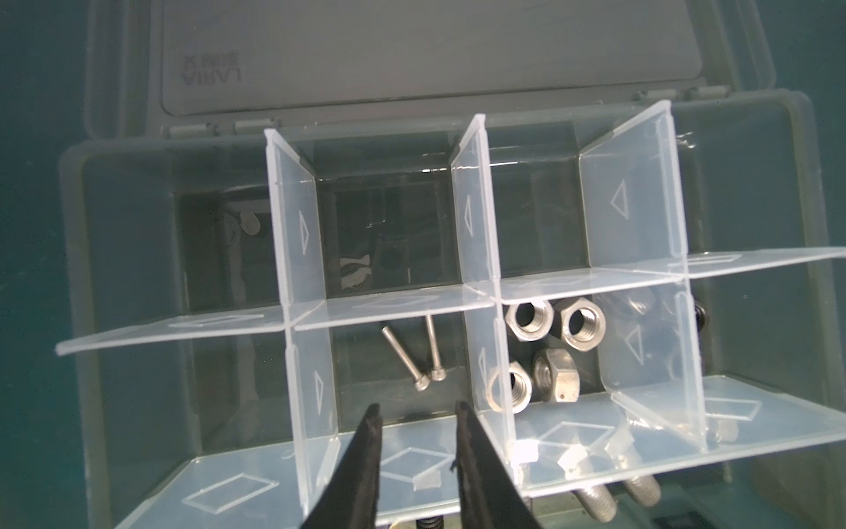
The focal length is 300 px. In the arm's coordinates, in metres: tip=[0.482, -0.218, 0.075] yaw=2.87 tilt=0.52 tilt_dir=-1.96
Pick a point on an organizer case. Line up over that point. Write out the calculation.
Organizer case: at (73, 274)
Where the gripper would land: (407, 367)
Gap right in the image ~ -0.120 m
Gap up in the image ~ 0.046 m
Image right, in the arm's axes = (cos(yaw), sin(yaw)) = (cos(2.87), sin(2.87)) = (-0.963, 0.268)
Image up, in the arm's axes = (-sin(yaw), cos(yaw)) = (-0.268, -0.963)
Move = gap right * image right + gap up * image up = -0.120 * (-0.963, 0.268) + 0.046 * (-0.268, -0.963) = (0.103, -0.076) m
New position = tip + move = (0.482, -0.218) + (0.103, -0.076) = (0.585, -0.294) m
Distance to move = sqrt(0.103**2 + (-0.076)**2) = 0.128 m
Lined up before moving (within 0.02 m)? 0.128 >= 0.02, so no
